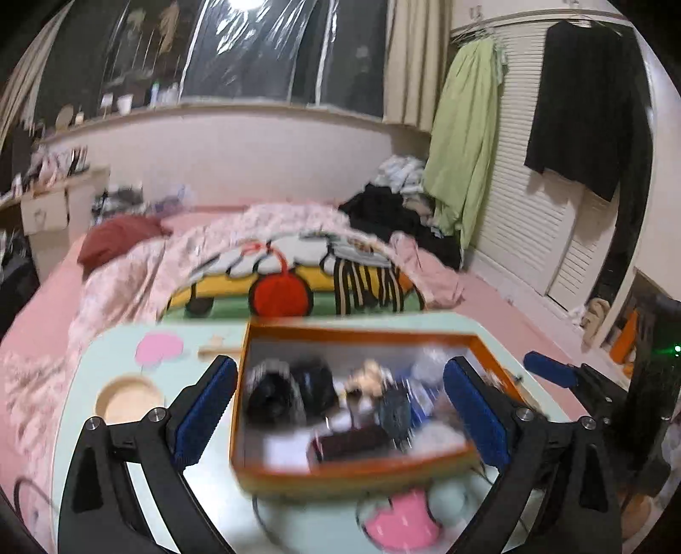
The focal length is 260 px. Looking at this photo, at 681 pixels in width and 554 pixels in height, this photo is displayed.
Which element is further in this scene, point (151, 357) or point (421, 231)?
point (421, 231)

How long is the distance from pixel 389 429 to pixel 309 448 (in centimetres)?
6.6

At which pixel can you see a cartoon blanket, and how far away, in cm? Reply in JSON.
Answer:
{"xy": [280, 281], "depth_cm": 32.2}

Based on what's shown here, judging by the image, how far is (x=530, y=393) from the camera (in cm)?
26.6

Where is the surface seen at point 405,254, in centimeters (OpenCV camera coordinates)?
(19.7, -9.0, 73.5)

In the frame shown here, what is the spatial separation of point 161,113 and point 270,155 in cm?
64.6

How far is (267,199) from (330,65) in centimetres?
81.8

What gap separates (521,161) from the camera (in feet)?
2.57

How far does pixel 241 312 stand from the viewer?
0.29 meters

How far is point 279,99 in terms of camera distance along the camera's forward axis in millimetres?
1070

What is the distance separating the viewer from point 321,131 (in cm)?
117.2

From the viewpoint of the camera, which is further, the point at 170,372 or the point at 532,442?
the point at 170,372

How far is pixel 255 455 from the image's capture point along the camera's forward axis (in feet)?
0.55

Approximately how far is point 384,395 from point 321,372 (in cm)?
6.2

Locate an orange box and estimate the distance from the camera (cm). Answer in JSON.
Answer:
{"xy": [362, 336], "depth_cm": 23.4}

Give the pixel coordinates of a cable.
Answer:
(255,507)

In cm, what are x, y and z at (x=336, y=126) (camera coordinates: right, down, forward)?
(-0.2, -81.5, 117.8)

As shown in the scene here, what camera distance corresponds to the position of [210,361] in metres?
0.23

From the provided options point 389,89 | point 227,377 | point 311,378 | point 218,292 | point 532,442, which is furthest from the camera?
point 389,89

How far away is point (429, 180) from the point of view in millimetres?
1137

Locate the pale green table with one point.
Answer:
[106, 353]
